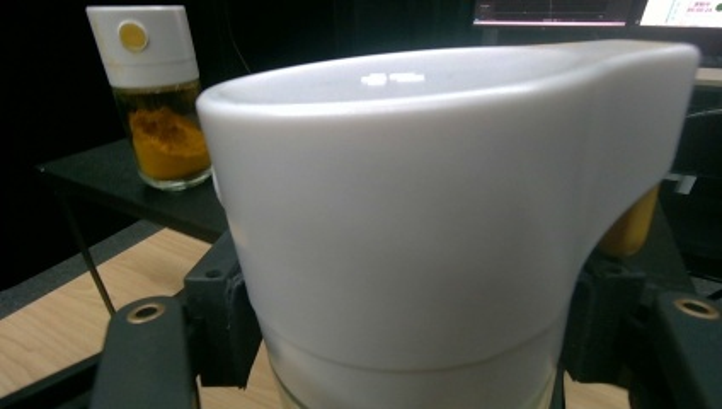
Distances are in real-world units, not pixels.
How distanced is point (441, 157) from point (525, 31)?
8.190 ft

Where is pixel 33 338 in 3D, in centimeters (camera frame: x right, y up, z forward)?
(-33.0, -13.5, 37.1)

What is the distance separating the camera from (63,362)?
1.145 feet

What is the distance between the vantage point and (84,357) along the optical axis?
35.4 centimetres

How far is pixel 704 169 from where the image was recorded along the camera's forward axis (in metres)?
0.886

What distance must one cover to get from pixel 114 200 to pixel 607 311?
11.43 inches

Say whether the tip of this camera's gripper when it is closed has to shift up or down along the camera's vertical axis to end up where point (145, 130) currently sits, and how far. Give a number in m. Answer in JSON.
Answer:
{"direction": "up", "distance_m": 0.055}

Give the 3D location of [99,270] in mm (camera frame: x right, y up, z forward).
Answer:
(-328, -83, 462)

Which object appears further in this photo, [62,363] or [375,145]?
[62,363]

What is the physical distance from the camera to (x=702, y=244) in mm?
968

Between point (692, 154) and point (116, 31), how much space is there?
1151 millimetres

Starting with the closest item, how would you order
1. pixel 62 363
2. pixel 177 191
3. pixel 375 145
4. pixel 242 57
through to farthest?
pixel 375 145 < pixel 177 191 < pixel 62 363 < pixel 242 57

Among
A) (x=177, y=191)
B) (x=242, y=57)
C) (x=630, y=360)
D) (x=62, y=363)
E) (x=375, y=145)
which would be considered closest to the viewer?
(x=375, y=145)

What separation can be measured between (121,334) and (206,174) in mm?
229

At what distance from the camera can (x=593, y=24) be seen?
197.2 centimetres

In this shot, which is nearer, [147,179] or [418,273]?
[418,273]

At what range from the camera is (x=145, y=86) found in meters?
0.232

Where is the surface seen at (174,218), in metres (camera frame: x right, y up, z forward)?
(-0.116, -0.009, 0.231)

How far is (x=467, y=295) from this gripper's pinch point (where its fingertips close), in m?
0.064

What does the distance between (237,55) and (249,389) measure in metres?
1.345

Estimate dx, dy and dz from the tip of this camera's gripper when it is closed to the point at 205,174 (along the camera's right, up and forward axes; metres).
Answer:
(-0.123, 0.028, 0.159)

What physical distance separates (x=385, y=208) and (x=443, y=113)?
0.012 m

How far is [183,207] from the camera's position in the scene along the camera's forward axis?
24.0 centimetres

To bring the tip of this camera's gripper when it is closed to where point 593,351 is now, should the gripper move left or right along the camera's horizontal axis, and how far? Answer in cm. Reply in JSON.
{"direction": "right", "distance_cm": 3.6}

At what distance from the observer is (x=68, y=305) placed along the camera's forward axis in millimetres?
409

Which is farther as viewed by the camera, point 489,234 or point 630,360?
point 630,360

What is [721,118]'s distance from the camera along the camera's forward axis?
2.636 ft
